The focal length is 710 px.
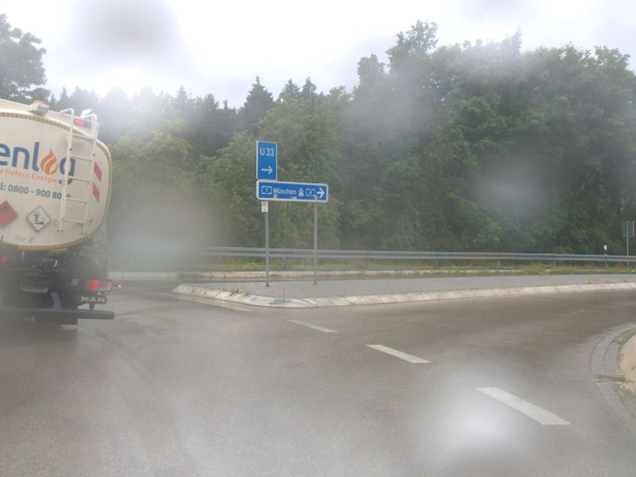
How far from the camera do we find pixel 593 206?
1652 inches

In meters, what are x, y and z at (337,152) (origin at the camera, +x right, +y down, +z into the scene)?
(0.49, -2.09, 18.21)

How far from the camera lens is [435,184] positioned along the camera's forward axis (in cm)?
3731

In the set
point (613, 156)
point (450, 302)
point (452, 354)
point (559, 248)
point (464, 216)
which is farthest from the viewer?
point (613, 156)

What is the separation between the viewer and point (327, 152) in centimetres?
1829

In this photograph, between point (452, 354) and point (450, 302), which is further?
point (450, 302)

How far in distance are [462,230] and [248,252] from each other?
2305 cm

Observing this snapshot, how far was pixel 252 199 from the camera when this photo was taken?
1764 centimetres

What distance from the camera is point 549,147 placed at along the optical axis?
130ft

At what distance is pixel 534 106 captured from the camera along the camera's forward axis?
139ft

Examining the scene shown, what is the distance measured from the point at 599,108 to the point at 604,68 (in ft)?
8.10

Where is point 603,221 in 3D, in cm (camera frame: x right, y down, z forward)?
(1730, -96, 4312)

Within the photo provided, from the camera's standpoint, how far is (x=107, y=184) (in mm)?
10060

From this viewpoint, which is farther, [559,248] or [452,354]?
[559,248]

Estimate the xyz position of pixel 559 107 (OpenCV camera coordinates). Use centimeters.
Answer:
(1333, -689, 3922)

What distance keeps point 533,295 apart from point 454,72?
22261 millimetres

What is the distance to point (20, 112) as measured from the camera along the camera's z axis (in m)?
9.16

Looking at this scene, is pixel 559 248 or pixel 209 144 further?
pixel 559 248

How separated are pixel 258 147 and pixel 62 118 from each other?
8053 mm

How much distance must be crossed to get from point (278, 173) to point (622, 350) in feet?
31.9

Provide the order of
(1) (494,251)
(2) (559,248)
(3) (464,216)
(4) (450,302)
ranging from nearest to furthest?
(4) (450,302), (1) (494,251), (3) (464,216), (2) (559,248)

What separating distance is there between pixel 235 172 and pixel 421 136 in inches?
890

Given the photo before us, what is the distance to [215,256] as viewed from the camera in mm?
17582
